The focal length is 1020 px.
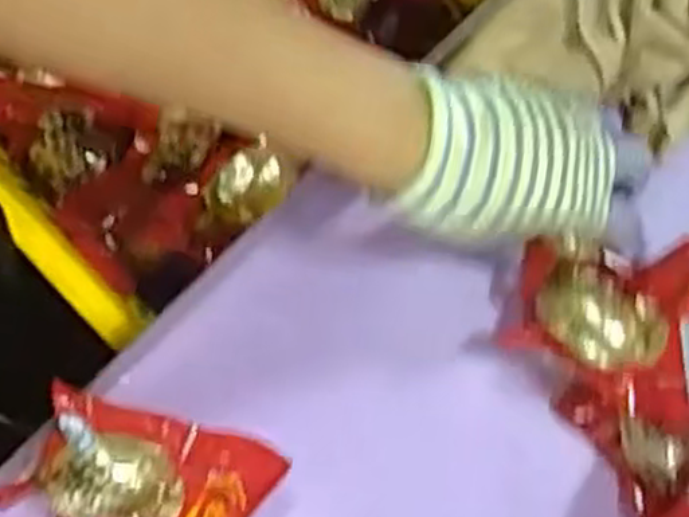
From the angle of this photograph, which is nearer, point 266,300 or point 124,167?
point 266,300

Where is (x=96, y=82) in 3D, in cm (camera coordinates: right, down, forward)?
(-9.0, -6.4, 36.9)

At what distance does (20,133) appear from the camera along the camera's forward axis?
24.47 inches

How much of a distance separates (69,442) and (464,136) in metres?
0.223

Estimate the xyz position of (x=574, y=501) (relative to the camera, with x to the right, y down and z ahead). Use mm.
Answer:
(111, 116, 505)

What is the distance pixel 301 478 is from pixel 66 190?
9.16 inches

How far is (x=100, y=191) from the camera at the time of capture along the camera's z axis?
0.614m

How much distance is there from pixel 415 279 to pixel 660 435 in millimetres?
136

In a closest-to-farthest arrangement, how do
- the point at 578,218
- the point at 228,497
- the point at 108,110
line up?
the point at 578,218
the point at 228,497
the point at 108,110

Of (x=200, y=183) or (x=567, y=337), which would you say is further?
(x=200, y=183)

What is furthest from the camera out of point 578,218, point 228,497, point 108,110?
point 108,110

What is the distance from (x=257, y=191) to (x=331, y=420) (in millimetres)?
141

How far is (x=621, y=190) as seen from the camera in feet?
1.576

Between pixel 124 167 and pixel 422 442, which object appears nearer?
pixel 422 442

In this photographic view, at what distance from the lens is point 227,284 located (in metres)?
0.525

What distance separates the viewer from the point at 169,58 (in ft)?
1.183

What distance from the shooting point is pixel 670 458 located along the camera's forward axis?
1.558ft

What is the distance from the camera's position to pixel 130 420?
48.7 cm

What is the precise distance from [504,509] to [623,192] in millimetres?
163

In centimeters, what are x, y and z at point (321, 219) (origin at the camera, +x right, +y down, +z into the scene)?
(-1.2, -2.0, 52.4)

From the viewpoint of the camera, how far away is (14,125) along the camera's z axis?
0.619 metres

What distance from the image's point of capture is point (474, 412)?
20.21 inches

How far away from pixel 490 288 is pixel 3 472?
9.68 inches
